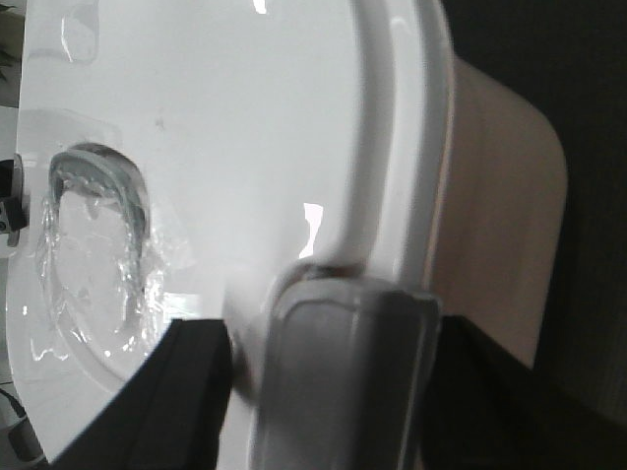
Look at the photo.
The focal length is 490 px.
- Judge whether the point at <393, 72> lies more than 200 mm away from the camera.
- no
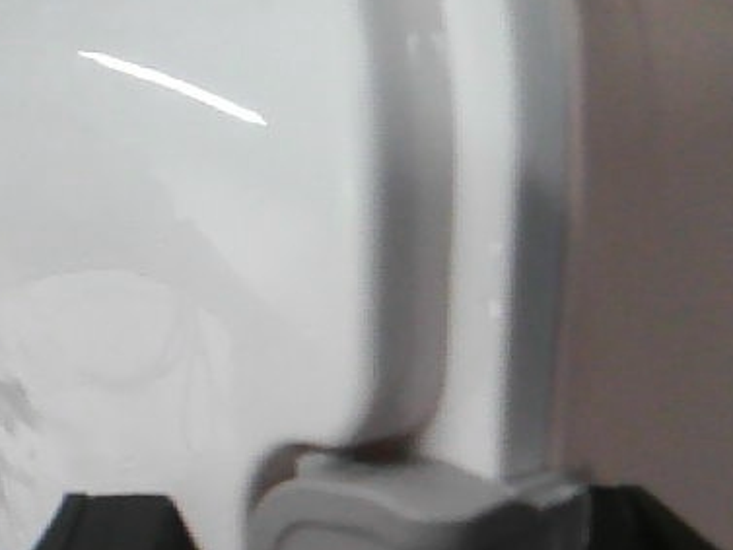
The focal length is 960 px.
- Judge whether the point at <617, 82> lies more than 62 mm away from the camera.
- yes
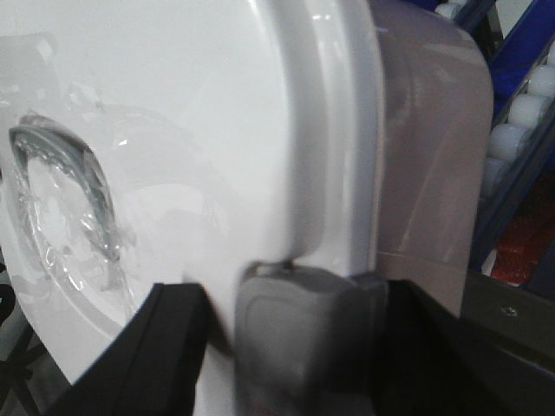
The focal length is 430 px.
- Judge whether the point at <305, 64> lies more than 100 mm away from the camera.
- no
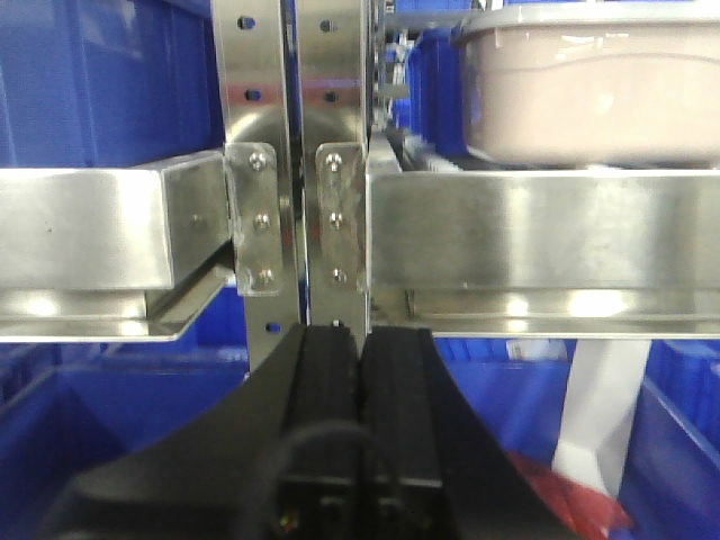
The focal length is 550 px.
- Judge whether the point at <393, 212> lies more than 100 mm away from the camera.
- yes
